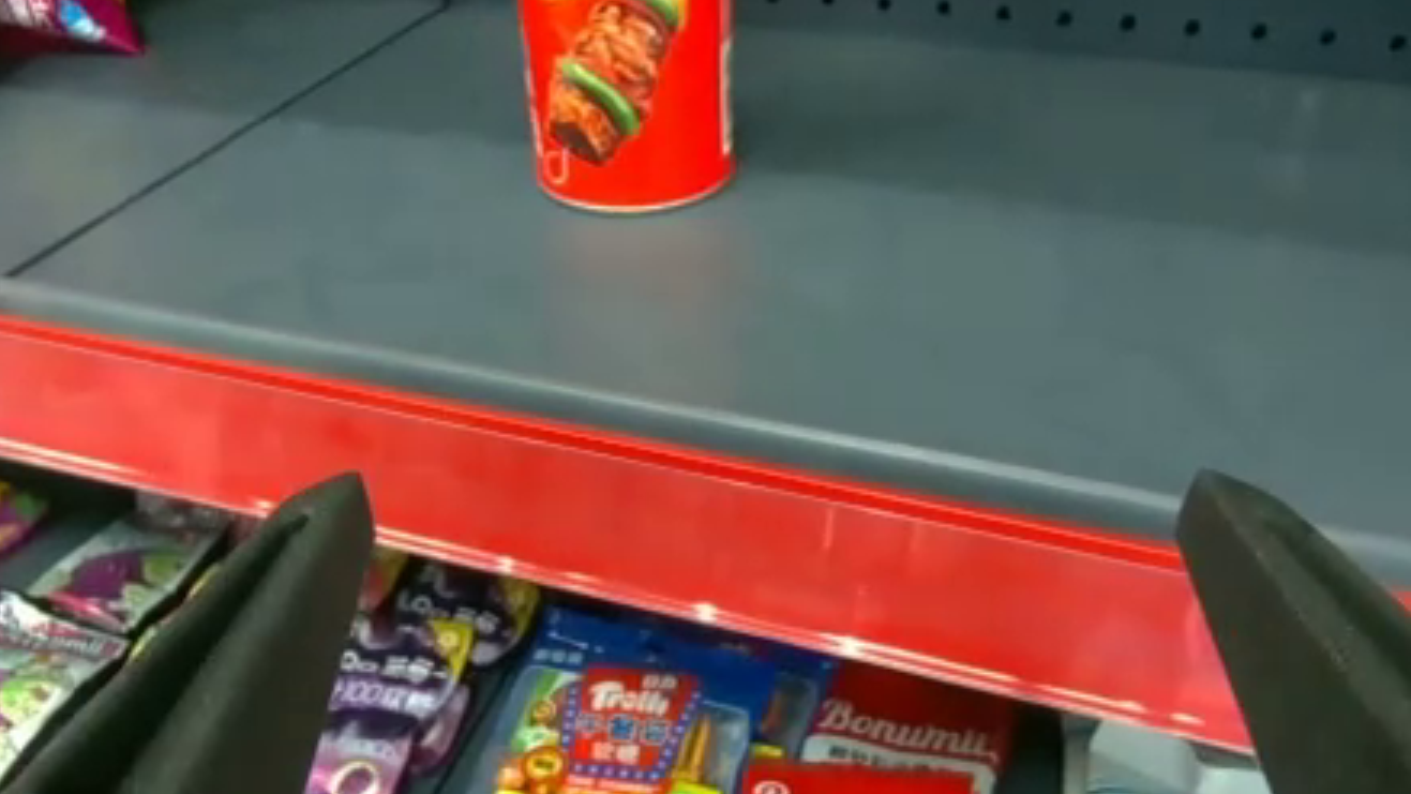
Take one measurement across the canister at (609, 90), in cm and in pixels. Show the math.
Physical span: about 5.9 cm
Edge pixels: (528, 90), (727, 90)
Apparent span = 727 - 528 = 199 px
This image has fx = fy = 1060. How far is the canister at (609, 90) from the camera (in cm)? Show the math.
Distance = focal length * physical span / apparent span = 1060 * 5.9 / 199 = 31.4 cm
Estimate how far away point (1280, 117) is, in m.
0.39
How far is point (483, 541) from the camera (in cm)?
26.5
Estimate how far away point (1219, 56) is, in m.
0.42
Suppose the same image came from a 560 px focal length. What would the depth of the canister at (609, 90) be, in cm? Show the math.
Distance = focal length * physical span / apparent span = 560 * 5.9 / 199 = 16.6 cm
